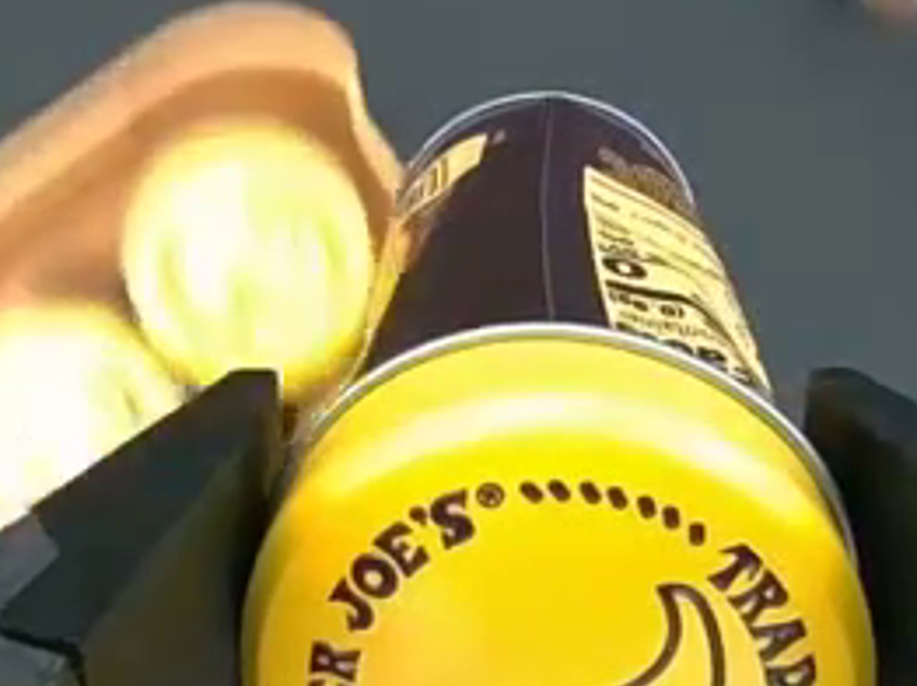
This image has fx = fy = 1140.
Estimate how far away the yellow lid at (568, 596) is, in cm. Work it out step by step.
Real span ≈ 4.3 cm
Edges: (250, 596), (859, 596)
Apparent span = 859 − 250 = 609 px
Distance = focal length × real span ÷ apparent span = 1140 × 4.3 ÷ 609 = 8.0 cm
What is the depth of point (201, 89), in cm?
23.4
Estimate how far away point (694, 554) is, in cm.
7.8
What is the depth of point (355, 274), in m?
0.227
